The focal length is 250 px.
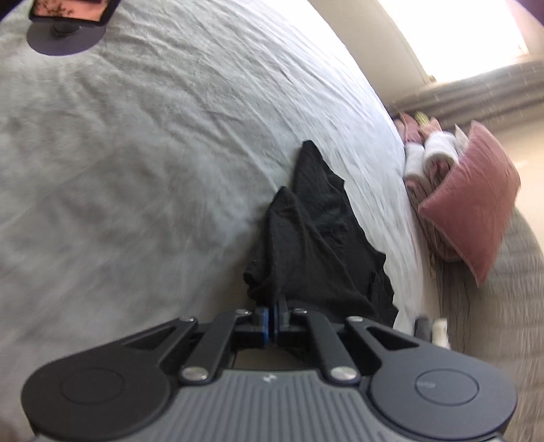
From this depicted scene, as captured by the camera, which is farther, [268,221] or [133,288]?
[268,221]

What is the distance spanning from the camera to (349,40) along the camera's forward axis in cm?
173.1

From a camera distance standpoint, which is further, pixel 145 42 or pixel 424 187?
pixel 424 187

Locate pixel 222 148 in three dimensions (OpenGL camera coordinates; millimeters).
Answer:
(-42, 82, -218)

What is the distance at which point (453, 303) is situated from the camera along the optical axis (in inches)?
33.92

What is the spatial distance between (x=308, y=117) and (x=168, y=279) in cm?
34.3

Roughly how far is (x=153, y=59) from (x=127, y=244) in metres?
0.178

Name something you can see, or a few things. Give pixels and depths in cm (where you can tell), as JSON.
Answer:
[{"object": "pink cushion", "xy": [476, 203], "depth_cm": 68.9}, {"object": "black garment", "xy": [316, 238], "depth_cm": 25.3}, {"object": "pale grey bedspread", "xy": [135, 169], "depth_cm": 15.1}, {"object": "dark round stand", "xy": [66, 37]}]

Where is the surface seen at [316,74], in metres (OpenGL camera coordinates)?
(0.107, 0.375, -0.484)

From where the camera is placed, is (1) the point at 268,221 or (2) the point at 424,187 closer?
(1) the point at 268,221

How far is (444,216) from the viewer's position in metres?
0.751

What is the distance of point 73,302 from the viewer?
105 millimetres

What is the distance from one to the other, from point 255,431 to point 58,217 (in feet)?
0.472

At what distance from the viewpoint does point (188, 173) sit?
18.4 cm

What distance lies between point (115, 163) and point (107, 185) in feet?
0.054

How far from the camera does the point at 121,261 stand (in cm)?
13.4

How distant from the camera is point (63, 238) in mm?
108

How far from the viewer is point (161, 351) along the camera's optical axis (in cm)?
6.7
